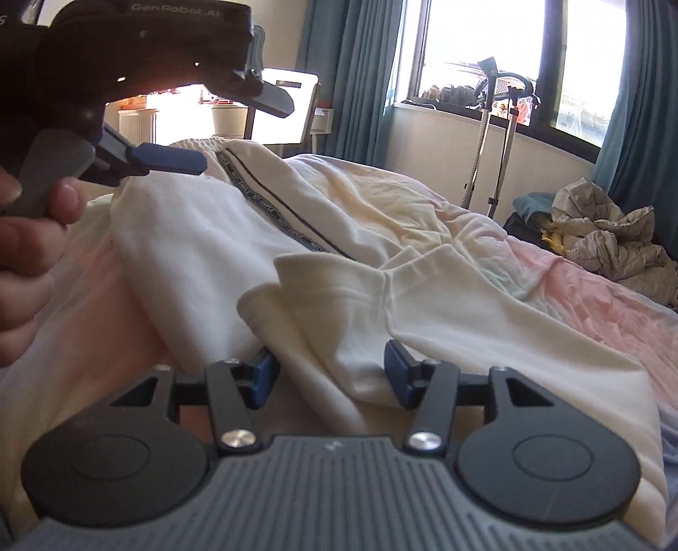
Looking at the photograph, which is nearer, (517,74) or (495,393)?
(495,393)

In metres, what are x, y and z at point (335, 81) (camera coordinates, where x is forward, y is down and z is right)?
(1.660, -1.157, 0.023)

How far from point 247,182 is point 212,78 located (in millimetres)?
290

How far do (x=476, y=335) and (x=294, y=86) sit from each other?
1.311 m

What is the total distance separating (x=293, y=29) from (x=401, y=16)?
701mm

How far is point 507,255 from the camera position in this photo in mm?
394

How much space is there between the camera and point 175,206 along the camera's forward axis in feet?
0.779

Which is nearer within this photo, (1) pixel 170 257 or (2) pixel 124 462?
(2) pixel 124 462

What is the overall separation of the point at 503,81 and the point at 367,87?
2.588 ft

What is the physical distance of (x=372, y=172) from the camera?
55.6 cm

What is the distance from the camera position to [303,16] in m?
1.553

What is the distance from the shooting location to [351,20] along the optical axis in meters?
1.437

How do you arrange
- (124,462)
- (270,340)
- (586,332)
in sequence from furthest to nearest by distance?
1. (586,332)
2. (270,340)
3. (124,462)

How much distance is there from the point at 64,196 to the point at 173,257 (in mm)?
103

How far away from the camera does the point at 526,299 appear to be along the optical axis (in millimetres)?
330

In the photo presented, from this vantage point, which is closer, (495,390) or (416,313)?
(495,390)

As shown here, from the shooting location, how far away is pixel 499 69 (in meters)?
1.012

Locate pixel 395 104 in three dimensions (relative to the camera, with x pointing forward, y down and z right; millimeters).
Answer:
(1592, -958, 360)

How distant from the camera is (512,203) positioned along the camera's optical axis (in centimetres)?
127.3

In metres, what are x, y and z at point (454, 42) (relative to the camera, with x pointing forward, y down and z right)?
(1.420, -1.384, 0.736)

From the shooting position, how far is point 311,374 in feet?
0.412

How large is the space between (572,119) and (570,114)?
27 millimetres

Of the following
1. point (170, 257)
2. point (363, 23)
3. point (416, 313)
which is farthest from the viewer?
point (363, 23)
